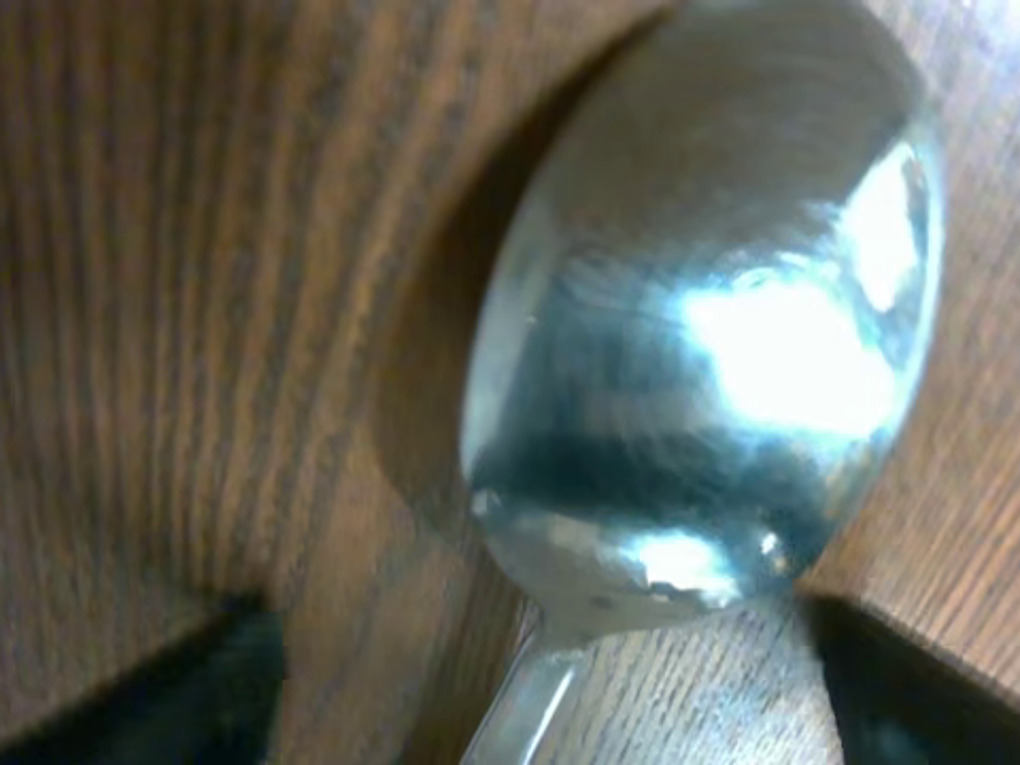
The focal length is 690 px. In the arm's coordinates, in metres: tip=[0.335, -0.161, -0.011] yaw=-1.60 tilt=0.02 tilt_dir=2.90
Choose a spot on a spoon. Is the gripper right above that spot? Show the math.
Spoon: at (704, 341)
Where the gripper would land: (547, 630)
Error right in the picture ≈ 0.015 m
Error up in the picture ≈ 0.048 m
Picture right, in the arm's axes = (cos(yaw), sin(yaw)) = (cos(-1.60), sin(-1.60)) = (-0.029, -1.000)
Picture up, in the arm's axes = (-sin(yaw), cos(yaw)) = (1.000, -0.029)
Move = error right × picture right + error up × picture up = 0.015 × (-0.029, -1.000) + 0.048 × (1.000, -0.029) = (0.048, -0.016) m
Goal = tip + move = (0.335, -0.161) + (0.048, -0.016) = (0.383, -0.177) m
Length of the move = √(0.048² + (-0.016)²) = 0.051 m
Lined up (within 0.02 m)? 0.051 ≥ 0.02, so no
